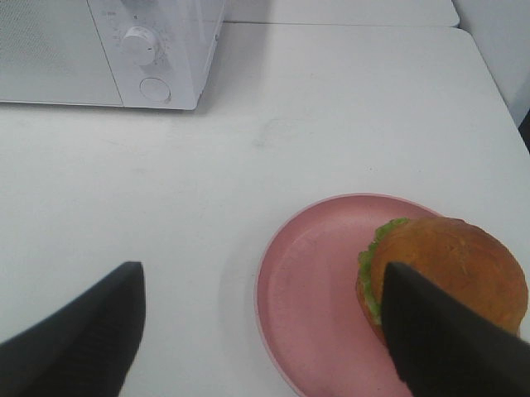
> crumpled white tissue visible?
Nope
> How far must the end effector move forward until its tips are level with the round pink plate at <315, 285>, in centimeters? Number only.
21.1
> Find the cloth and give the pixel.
Not in this picture
